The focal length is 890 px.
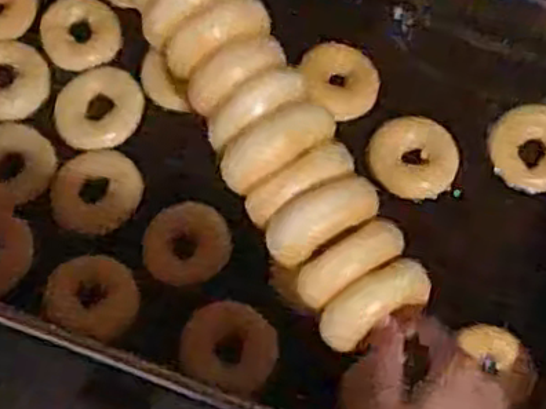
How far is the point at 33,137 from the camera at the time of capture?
928mm

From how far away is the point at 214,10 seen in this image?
0.689 meters

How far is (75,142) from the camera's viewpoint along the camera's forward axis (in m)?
0.923

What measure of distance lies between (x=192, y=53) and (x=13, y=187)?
0.327 meters

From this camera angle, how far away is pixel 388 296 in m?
0.653

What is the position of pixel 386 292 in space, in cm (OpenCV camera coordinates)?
(8.3, 6.4, 65.3)

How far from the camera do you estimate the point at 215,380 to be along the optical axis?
0.848 meters

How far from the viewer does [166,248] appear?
0.879 m

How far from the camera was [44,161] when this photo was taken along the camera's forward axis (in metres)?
0.920

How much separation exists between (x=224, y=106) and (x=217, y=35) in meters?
0.055

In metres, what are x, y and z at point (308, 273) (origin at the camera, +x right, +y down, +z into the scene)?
(0.026, 0.052, 0.669)

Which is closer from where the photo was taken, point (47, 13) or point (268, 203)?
point (268, 203)

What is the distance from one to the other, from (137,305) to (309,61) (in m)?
0.316

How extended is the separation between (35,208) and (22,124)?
9.2 centimetres

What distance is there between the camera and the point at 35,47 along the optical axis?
3.170 ft

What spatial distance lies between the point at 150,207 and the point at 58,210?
0.310ft

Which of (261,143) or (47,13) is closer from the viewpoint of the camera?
(261,143)

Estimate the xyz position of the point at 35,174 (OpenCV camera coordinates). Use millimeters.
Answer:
(-247, -32, 918)

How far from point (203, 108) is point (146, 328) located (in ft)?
0.946

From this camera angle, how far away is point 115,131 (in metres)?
0.930
